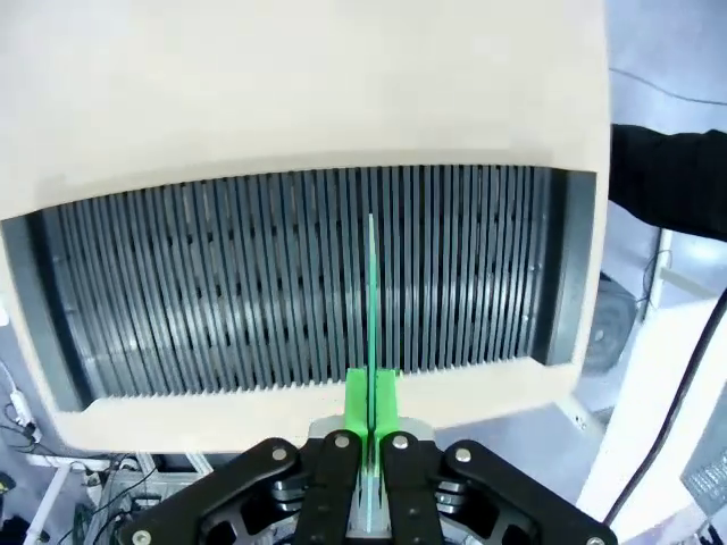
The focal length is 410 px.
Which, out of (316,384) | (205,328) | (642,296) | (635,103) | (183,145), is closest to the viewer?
(183,145)

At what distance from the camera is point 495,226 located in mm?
315

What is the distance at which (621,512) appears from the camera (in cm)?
59.2

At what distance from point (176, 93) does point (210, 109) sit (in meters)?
0.031

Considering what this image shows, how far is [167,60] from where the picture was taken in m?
0.250

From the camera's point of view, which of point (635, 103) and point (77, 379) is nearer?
point (77, 379)

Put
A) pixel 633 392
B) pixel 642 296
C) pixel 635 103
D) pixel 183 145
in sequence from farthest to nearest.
pixel 642 296
pixel 635 103
pixel 633 392
pixel 183 145

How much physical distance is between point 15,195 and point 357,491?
0.371m

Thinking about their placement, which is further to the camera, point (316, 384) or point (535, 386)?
point (535, 386)

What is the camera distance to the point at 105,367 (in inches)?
11.86

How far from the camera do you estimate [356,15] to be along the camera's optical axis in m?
0.261

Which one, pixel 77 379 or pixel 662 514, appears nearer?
pixel 77 379

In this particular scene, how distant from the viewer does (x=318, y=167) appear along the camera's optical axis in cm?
29.9

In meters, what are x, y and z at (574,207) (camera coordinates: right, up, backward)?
(0.170, 0.061, -0.293)

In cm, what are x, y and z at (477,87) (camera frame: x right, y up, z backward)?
(9.3, 15.8, -29.4)

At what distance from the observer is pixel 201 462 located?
1.322 meters

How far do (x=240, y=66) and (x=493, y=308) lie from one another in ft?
0.929

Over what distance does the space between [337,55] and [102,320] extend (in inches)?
11.10

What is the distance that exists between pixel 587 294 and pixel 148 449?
19.02 inches

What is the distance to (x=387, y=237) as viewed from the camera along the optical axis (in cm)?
30.2

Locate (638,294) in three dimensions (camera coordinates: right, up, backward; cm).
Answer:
(121.4, -5.1, -150.2)

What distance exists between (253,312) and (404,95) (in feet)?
0.671

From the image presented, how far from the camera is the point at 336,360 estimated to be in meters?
0.333
